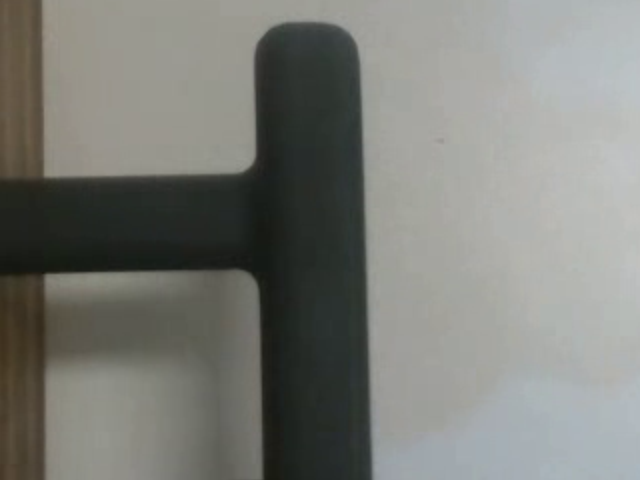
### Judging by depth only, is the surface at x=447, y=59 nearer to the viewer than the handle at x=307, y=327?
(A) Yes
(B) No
(B)

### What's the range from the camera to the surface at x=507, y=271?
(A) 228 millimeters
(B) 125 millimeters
(A)

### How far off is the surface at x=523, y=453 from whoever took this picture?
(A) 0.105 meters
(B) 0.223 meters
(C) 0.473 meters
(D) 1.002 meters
(B)

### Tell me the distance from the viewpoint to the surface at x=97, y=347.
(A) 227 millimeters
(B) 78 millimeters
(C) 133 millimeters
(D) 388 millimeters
(A)

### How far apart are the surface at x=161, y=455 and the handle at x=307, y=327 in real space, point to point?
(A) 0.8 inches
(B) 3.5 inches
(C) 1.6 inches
(B)

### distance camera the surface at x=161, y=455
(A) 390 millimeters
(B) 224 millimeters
(B)

